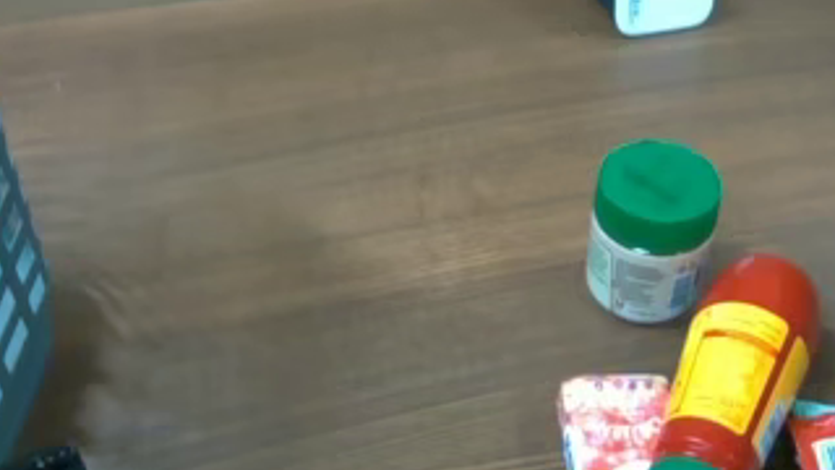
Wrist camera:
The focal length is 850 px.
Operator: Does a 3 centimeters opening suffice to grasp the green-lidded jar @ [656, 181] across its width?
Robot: no
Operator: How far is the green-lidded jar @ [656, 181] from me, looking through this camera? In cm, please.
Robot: 44.9 centimeters
